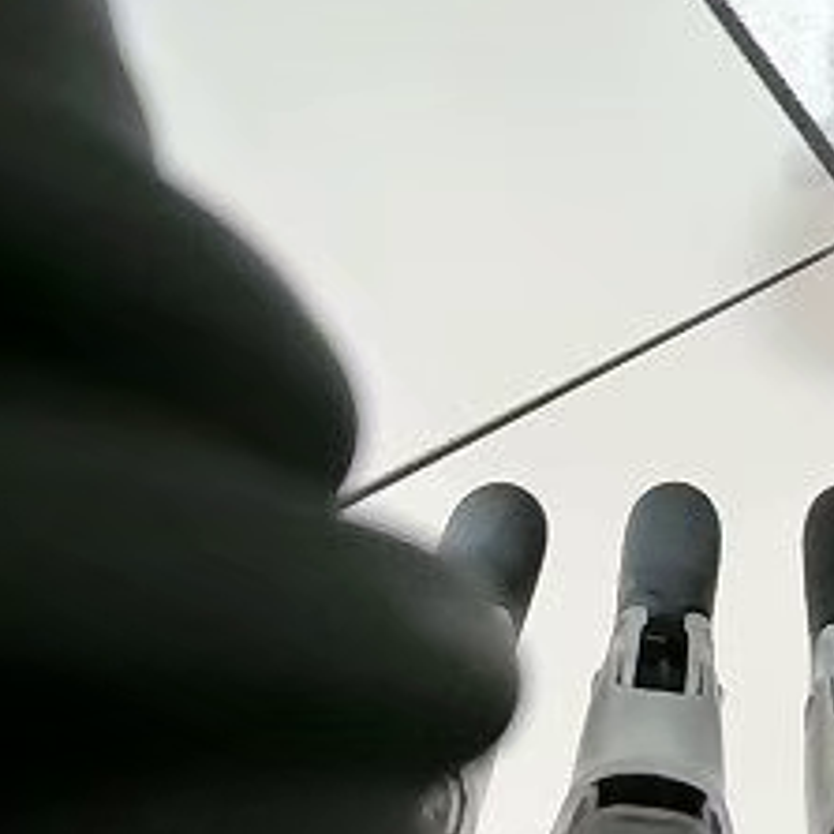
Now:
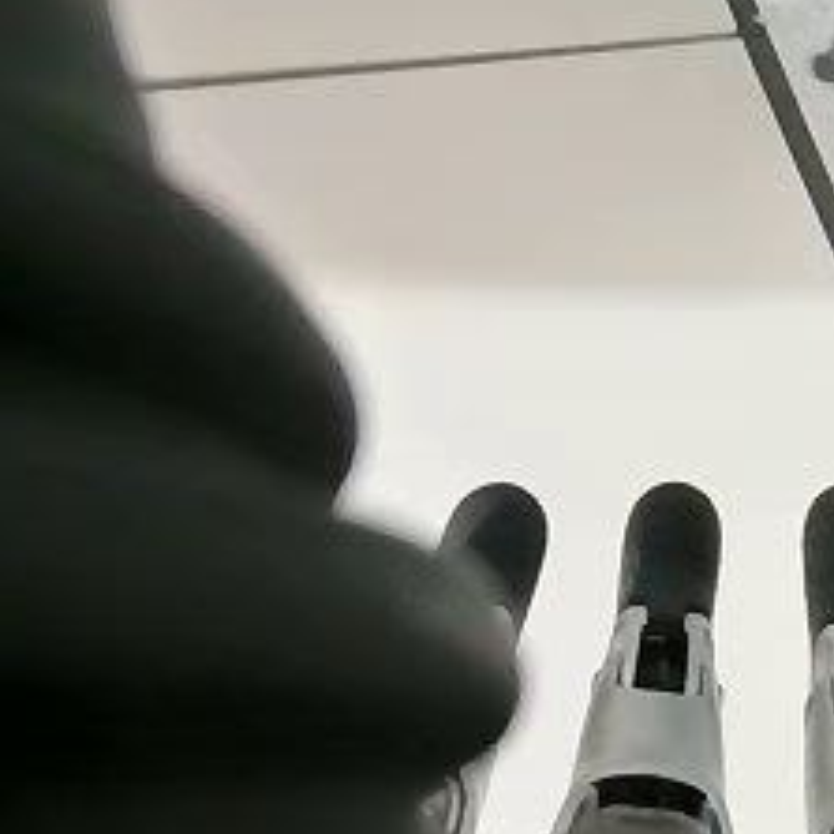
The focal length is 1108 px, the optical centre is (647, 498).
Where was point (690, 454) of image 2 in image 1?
out of view
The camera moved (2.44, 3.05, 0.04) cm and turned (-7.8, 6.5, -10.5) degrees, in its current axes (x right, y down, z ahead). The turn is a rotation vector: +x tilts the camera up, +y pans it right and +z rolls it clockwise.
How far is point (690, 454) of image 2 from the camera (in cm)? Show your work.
In image 1: out of view, so can't triangulate
Estimated depth: about 37.7 cm
